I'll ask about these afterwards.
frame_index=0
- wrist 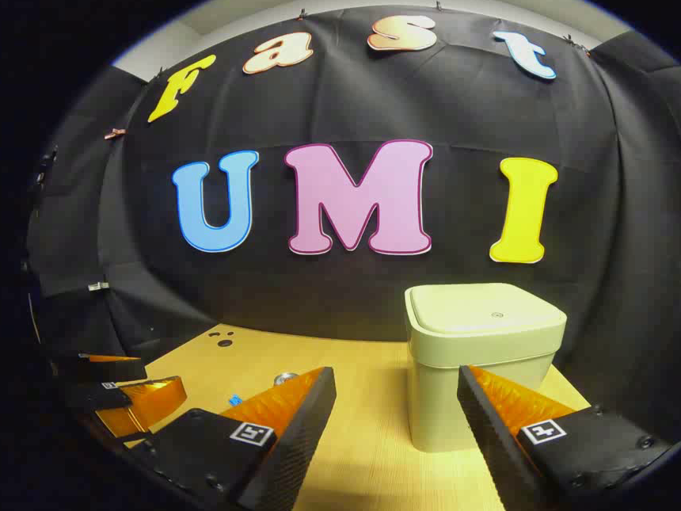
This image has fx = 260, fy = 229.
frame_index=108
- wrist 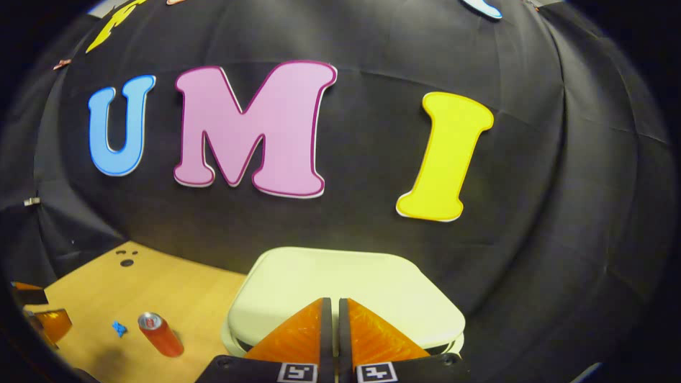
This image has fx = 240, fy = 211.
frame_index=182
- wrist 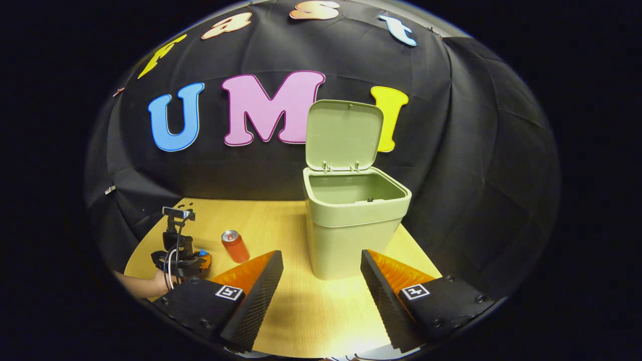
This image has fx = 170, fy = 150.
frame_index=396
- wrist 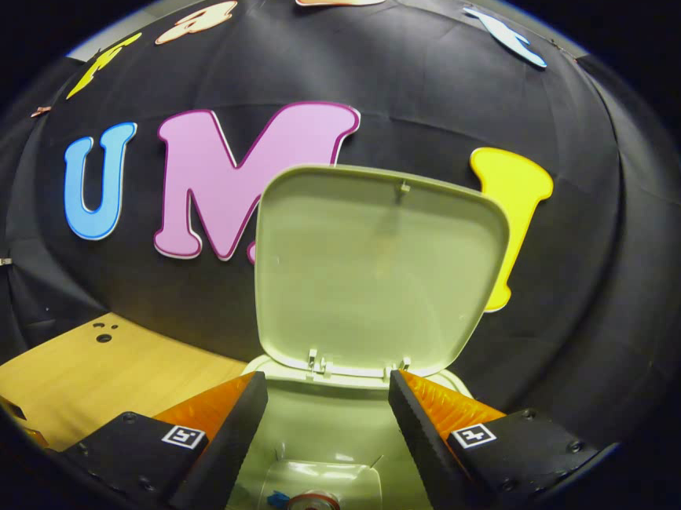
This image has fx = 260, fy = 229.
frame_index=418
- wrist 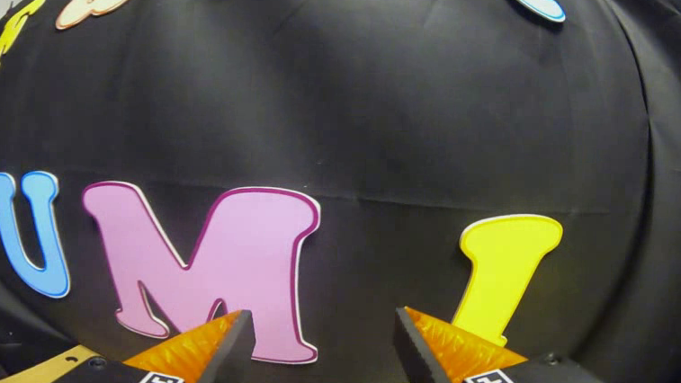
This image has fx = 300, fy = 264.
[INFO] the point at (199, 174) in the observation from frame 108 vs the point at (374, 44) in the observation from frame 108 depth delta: 90 mm.
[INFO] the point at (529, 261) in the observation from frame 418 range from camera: 326 mm.
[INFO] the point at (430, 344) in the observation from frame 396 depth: 206 mm.
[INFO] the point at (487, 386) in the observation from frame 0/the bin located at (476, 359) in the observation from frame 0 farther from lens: The bin located at (476, 359) in the observation from frame 0.
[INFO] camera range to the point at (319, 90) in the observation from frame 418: 295 mm.
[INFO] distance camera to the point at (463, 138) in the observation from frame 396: 307 mm.
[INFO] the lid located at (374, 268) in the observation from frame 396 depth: 184 mm.
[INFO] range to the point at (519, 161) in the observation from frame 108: 425 mm.
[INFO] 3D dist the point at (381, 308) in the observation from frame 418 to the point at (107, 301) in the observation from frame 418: 451 mm.
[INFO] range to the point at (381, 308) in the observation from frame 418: 340 mm.
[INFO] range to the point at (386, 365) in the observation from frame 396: 216 mm.
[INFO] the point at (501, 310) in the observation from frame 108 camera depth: 499 mm.
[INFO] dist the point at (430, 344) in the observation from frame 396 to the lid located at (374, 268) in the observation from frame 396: 101 mm.
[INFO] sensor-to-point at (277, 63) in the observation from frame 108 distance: 372 mm.
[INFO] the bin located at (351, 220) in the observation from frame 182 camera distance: 266 mm.
